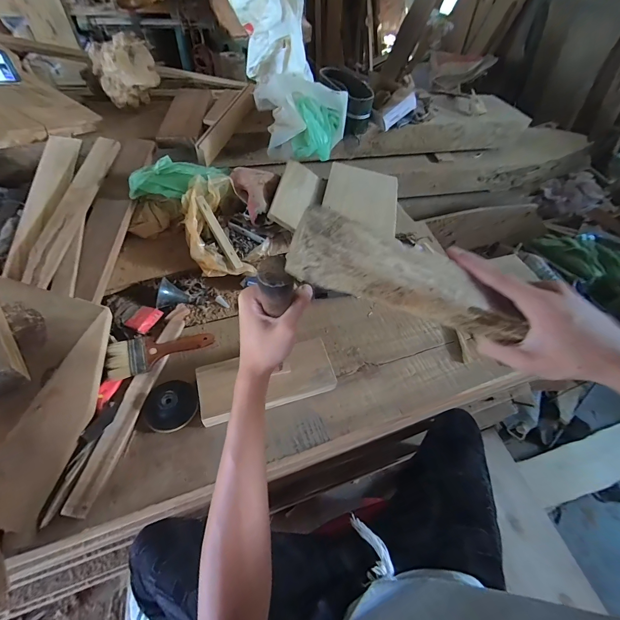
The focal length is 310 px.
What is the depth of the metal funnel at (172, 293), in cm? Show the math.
Opposite edges: (156, 298), (190, 298)
Physical size across the line of sight ≈ 7.2 cm
Apparent size = 190 - 156 = 34 px
Depth = focal length × physical size / apparent size = 310 × 7.2 / 34 = 65.6 cm
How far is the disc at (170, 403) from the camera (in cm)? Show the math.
Opposite edges: (143, 406), (198, 406)
Physical size across the line of sight ≈ 9.5 cm
Apparent size = 198 - 143 = 55 px
Depth = focal length × physical size / apparent size = 310 × 9.5 / 55 = 53.5 cm
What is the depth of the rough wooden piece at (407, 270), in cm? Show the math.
Opposite edges: (291, 242), (528, 322)
Physical size across the line of sight ≈ 22.7 cm
Apparent size = √((528 - 291)² + (322 - 242)²) = 250 px
Depth = focal length × physical size / apparent size = 310 × 22.7 / 250 = 28.1 cm
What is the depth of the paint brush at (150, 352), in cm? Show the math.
Opposite edges: (104, 365), (214, 337)
Physical size across the line of sight ≈ 21.4 cm
Apparent size = √((214 - 104)² + (365 - 337)²) = 114 px
Depth = focal length × physical size / apparent size = 310 × 21.4 / 114 = 58.2 cm
